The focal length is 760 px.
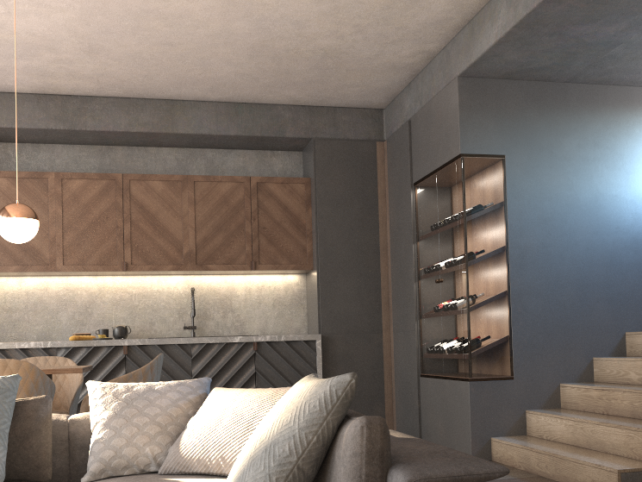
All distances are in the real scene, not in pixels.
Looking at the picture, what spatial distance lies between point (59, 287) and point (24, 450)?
4223 mm

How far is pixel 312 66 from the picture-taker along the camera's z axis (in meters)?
6.19

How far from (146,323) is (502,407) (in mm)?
3391

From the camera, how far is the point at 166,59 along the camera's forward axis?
5.94 m

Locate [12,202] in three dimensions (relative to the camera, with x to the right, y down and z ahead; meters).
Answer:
(-2.63, -0.32, 6.58)

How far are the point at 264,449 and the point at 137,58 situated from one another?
15.3 ft

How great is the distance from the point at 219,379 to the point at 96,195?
76.4 inches

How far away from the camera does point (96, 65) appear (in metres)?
6.05

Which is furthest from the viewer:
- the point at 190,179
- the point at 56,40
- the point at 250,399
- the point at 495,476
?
the point at 190,179

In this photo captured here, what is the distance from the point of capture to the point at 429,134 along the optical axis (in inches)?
241

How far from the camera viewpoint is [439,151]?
5.93m

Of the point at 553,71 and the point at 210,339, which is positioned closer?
the point at 553,71

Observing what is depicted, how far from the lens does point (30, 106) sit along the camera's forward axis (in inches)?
260

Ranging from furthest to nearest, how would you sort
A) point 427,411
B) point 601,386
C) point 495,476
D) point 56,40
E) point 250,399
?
point 427,411
point 56,40
point 601,386
point 250,399
point 495,476

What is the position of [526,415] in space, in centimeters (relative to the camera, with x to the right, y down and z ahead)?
(148, 125, 537)

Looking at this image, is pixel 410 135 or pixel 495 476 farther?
pixel 410 135

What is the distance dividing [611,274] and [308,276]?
2.82m

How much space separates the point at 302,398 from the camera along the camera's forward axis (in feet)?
6.15

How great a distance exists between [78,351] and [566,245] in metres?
4.00

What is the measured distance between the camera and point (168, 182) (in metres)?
6.90

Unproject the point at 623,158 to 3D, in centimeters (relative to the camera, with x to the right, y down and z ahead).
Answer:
(229, -62, 582)

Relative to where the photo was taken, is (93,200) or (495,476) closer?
(495,476)

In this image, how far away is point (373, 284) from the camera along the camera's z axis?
23.0 ft
